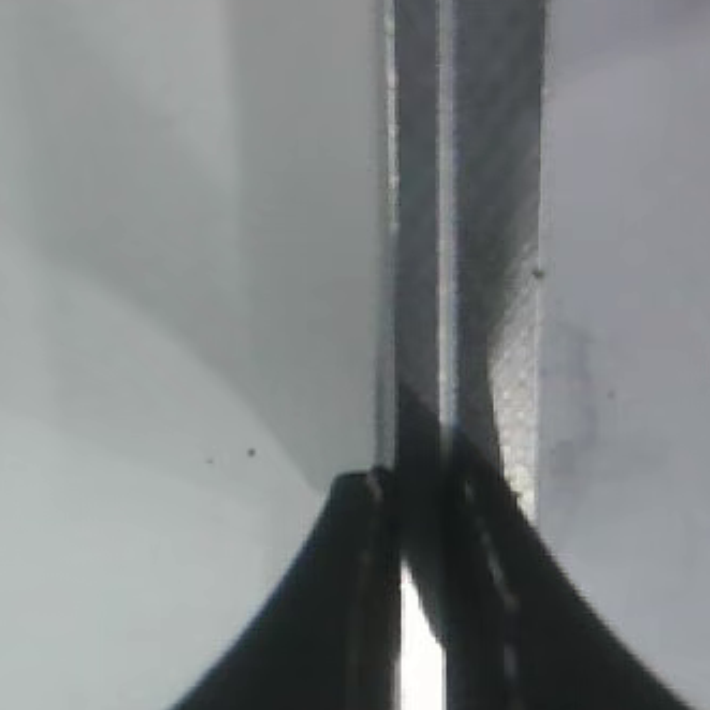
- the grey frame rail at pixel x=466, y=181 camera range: 11.3 cm
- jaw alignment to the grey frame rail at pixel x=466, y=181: right by 0.4 cm, then up by 4.5 cm
